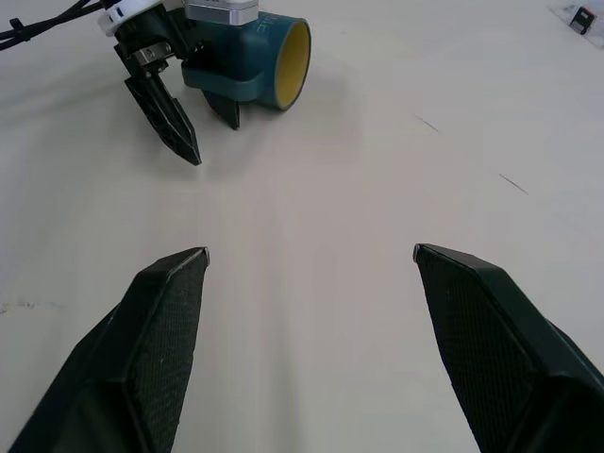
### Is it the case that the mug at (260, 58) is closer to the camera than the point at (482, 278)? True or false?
false

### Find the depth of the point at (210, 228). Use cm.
It's about 25.0 cm away.

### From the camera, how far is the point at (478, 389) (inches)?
Estimated at 2.7 in.

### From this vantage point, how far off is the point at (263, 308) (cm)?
21.8 cm or so.

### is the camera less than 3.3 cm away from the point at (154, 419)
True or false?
false

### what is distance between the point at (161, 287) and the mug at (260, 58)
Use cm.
That's roughly 23.1 cm.

